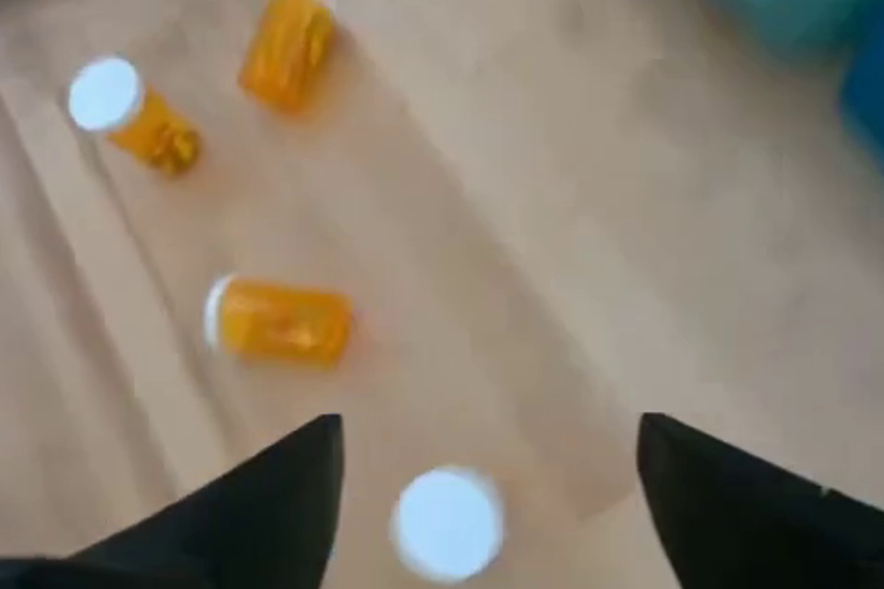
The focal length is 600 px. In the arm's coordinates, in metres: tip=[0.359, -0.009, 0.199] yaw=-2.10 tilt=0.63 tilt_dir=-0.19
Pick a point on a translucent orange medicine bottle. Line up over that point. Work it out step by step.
Translucent orange medicine bottle: pixel (271, 321)
Spot straight below the gripper: (547, 460)
Error right in the picture ≈ -0.140 m
Error up in the picture ≈ 0.072 m
Picture right, in the arm's axes = (cos(yaw), sin(yaw)) = (cos(-2.10), sin(-2.10)) = (-0.505, -0.863)
Picture up, in the arm's axes = (-sin(yaw), cos(yaw)) = (0.863, -0.505)
Move = error right * picture right + error up * picture up = -0.140 * (-0.505, -0.863) + 0.072 * (0.863, -0.505) = (0.133, 0.084) m
Goal = tip + move = (0.359, -0.009) + (0.133, 0.084) = (0.492, 0.075) m
Distance to move = sqrt(0.133^2 + 0.084^2) = 0.157 m
Already lined up (within 0.02 m)? 0.157 >= 0.02, so no
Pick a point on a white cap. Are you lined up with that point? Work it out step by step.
White cap: pixel (107, 91)
Spot straight below the gripper: (547, 460)
Error right in the picture ≈ -0.230 m
Error up in the picture ≈ 0.200 m
Picture right, in the arm's axes = (cos(yaw), sin(yaw)) = (cos(-2.10), sin(-2.10)) = (-0.505, -0.863)
Picture up, in the arm's axes = (-sin(yaw), cos(yaw)) = (0.863, -0.505)
Move = error right * picture right + error up * picture up = -0.230 * (-0.505, -0.863) + 0.200 * (0.863, -0.505) = (0.289, 0.097) m
Goal = tip + move = (0.359, -0.009) + (0.289, 0.097) = (0.648, 0.088) m
Distance to move = sqrt(0.289^2 + 0.097^2) = 0.305 m
Lined up (within 0.02 m)? 0.305 >= 0.02, so no
